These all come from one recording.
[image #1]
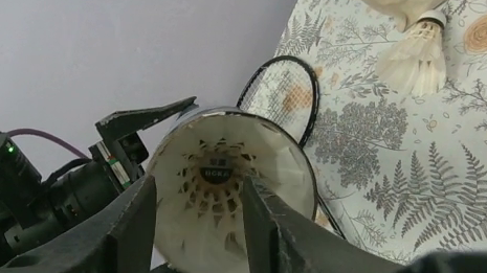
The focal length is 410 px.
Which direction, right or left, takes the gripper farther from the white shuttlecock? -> Left.
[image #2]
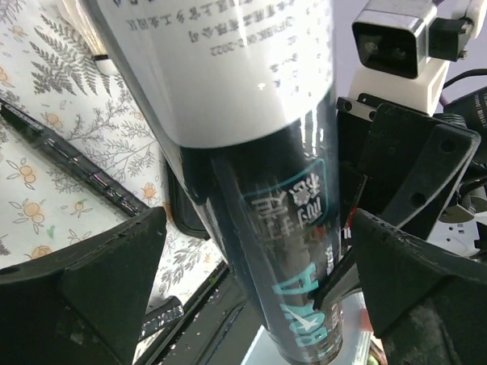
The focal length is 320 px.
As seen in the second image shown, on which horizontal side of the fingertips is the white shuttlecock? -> Left.
